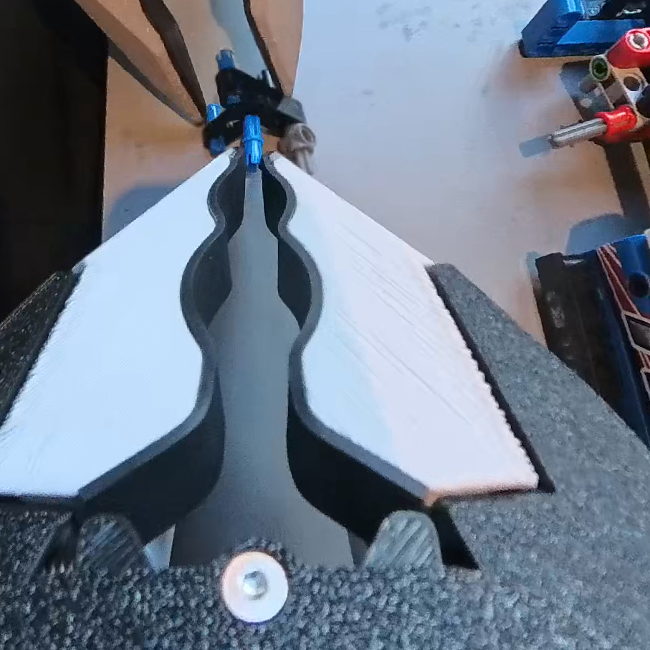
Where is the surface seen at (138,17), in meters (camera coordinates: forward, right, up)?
(0.124, -0.046, 0.074)

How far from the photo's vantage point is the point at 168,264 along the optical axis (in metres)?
0.094

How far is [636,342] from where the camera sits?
0.504ft

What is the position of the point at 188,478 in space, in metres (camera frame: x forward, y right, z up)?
(0.074, -0.018, -0.018)

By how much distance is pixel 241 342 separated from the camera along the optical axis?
15.5 cm

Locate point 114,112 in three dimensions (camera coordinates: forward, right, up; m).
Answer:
(0.155, -0.063, 0.062)

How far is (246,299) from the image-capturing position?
0.514ft

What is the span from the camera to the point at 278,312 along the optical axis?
15.8 centimetres

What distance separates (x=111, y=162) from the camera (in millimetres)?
154

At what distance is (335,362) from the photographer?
0.082 metres

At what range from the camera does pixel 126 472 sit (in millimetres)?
67

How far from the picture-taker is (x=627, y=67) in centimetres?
15.9
